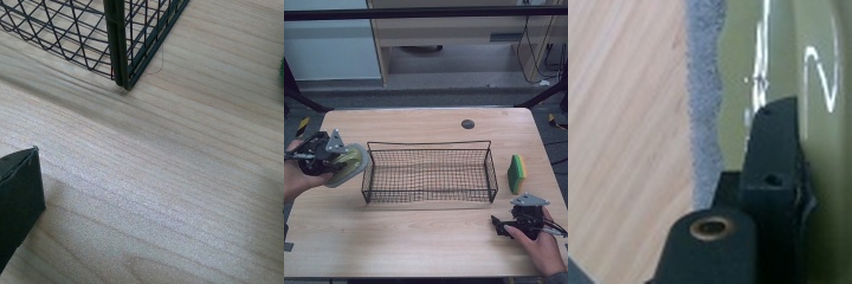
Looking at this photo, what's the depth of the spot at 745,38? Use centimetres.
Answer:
Approx. 10.2 cm
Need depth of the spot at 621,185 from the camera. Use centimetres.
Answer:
Approx. 37.8 cm
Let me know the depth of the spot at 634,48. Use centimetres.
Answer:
Approx. 38.1 cm
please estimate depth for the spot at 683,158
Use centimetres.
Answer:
Approx. 35.1 cm
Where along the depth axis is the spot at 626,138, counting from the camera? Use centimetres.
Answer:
Approx. 37.9 cm
